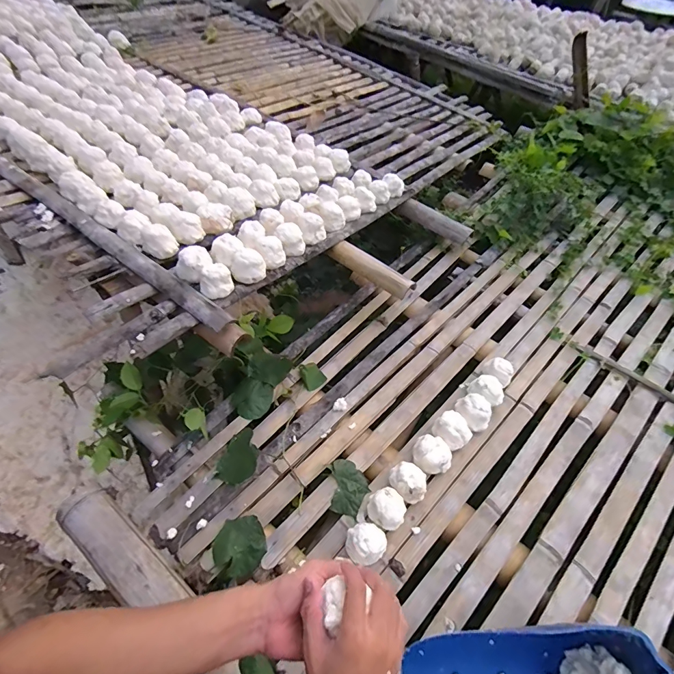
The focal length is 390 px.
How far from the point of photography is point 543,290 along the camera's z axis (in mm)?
1101

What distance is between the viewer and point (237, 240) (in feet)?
2.746

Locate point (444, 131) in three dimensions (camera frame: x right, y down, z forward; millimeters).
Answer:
(436, -833, 1562)

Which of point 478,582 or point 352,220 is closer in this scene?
point 478,582

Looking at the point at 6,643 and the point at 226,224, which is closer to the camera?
the point at 6,643

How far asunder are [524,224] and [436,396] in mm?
689

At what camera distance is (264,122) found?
1305 mm

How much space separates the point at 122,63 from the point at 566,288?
171.4cm

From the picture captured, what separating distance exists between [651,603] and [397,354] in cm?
64.0

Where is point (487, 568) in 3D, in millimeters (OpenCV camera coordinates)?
(267, 409, 682)

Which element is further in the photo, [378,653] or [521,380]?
[521,380]

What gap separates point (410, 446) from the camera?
809 mm

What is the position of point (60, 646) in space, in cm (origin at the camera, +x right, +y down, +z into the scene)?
(-23.5, 26.3, 32.8)

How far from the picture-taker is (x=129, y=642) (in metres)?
0.354

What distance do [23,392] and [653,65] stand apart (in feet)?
10.386

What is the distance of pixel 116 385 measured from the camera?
87.8cm

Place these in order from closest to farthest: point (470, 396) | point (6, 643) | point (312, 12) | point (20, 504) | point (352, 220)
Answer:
point (6, 643) < point (470, 396) < point (352, 220) < point (20, 504) < point (312, 12)

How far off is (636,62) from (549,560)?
8.376 ft

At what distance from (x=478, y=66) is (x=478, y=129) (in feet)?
2.796

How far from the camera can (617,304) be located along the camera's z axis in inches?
42.44

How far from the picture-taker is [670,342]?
3.246 ft

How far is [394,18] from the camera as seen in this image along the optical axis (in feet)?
7.514

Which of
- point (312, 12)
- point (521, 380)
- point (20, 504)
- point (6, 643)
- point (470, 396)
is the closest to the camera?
point (6, 643)
